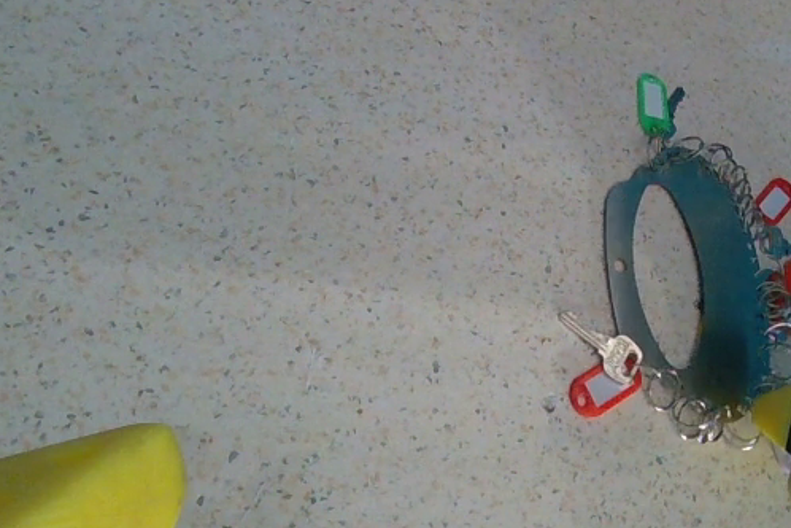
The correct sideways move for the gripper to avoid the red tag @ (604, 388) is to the left.
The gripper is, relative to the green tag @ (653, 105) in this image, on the left.
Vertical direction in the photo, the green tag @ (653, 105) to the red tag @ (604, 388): down.
